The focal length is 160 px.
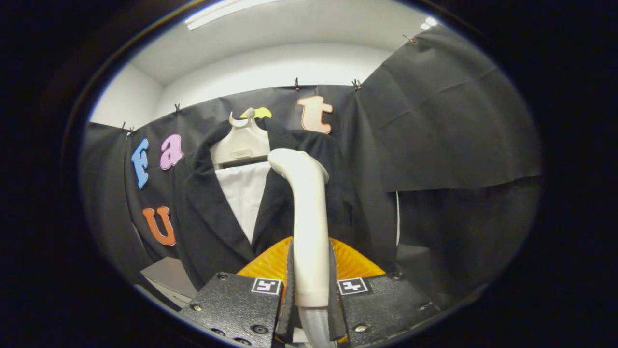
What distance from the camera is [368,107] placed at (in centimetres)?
80.6

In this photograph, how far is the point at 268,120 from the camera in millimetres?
296

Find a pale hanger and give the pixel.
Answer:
(241, 142)

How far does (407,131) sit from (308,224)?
0.647 metres

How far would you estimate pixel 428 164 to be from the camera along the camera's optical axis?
18.48 inches

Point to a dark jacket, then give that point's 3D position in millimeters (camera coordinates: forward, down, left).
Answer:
(207, 212), at (213, 72, 181)

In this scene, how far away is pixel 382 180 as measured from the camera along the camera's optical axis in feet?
2.556

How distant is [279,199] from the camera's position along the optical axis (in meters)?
0.236

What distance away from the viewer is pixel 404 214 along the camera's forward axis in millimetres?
724

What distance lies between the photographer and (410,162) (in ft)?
1.851

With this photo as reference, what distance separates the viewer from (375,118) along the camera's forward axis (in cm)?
75.5

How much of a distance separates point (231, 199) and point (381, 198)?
0.762 metres

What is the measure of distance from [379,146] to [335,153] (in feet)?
1.914

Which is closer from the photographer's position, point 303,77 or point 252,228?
point 252,228

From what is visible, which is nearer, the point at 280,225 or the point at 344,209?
the point at 280,225

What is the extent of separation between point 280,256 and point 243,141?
259mm

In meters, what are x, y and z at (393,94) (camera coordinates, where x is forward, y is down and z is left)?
(0.563, -0.439, -0.380)

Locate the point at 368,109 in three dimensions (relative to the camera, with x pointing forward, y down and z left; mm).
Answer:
(808, -456, -327)

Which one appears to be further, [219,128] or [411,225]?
[411,225]

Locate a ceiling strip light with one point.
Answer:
(227, 10)
